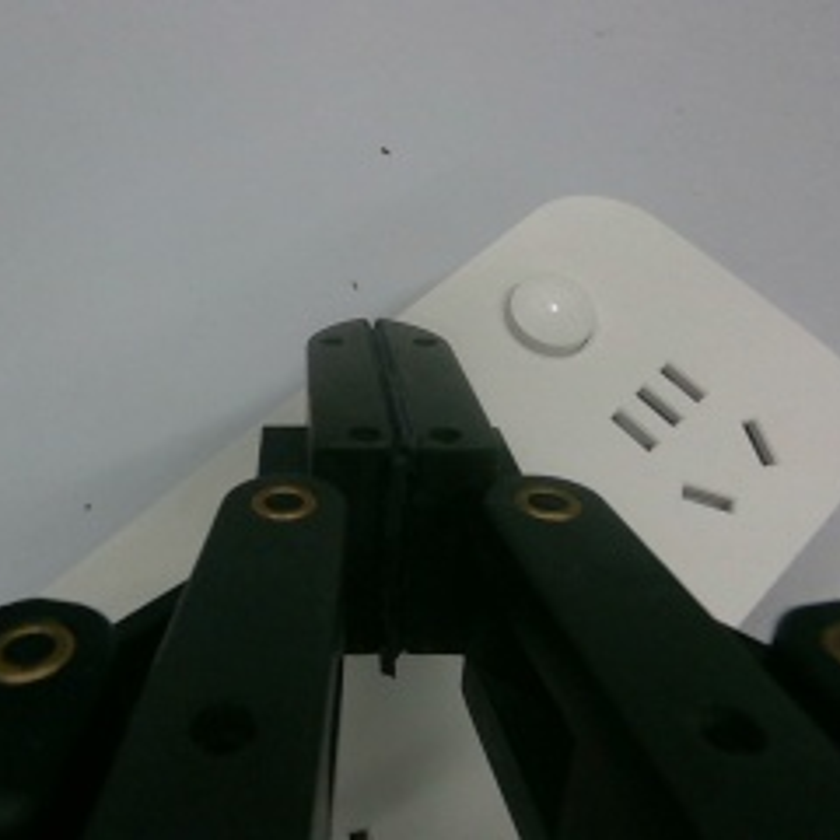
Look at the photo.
Prompt: Would someone who claims the round button at 547,306 lies right of the image centre be mistaken?
Response: no

Prompt: Assuming x increases rightward, does the white power strip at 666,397 have a smaller x-coordinate than the image's centre pixel?
Response: no

